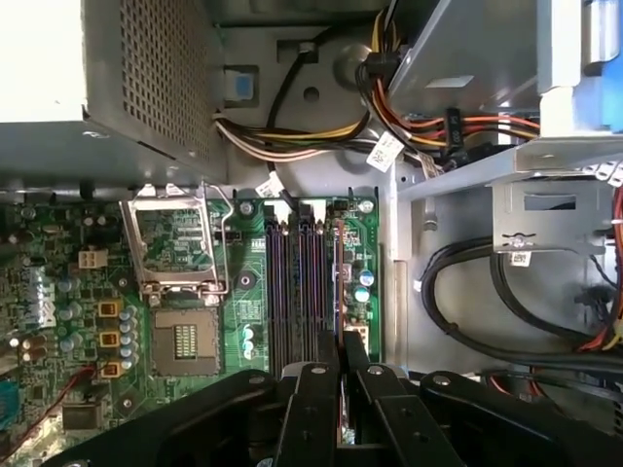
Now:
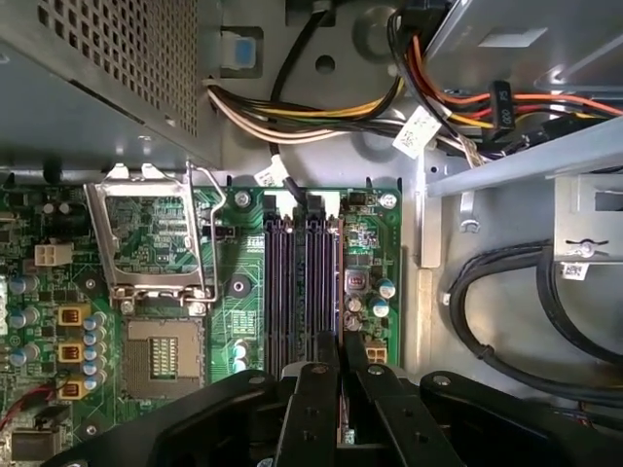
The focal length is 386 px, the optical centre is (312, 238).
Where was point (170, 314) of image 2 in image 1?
[190, 305]
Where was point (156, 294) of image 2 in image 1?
[178, 289]
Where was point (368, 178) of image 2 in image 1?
[350, 188]
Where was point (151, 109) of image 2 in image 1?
[180, 148]
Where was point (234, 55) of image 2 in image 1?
[235, 89]
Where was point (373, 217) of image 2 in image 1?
[354, 220]
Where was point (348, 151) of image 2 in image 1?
[333, 165]
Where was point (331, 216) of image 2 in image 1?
[319, 220]
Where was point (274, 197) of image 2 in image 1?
[272, 206]
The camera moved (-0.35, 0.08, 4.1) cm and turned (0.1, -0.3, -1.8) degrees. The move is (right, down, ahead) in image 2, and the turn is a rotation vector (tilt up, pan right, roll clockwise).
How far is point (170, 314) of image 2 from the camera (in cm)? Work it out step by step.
Same point in image 1: (190, 305)
Lens distortion: small
With the camera's turn undone = (190, 305) rotated by (-0.1, 0.3, 1.8) degrees = (190, 302)
Disparity in x = 190 - 170 = 20 px
Pixels from centre = 190 - 312 = -122 px
Depth = (focal length * move right - pixels from centre * move ahead) / disparity = (386 * (-0.35) - (-122) * 4.1) / 20 = (-135.1 - (-500.2)) / 20 = 365.1 / 20 = 18.3 cm
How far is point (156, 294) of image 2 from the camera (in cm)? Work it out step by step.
Same point in image 1: (178, 289)
Lens distortion: small
With the camera's turn undone = (178, 289) rotated by (-0.1, 0.3, 1.8) degrees = (179, 285)
Disparity in x = 179 - 156 = 23 px
Pixels from centre = 179 - 312 = -133 px
Depth = (focal length * move right - pixels from centre * move ahead) / disparity = (386 * (-0.35) - (-133) * 4.1) / 23 = (-135.1 - (-545.3)) / 23 = 410.2 / 23 = 17.8 cm
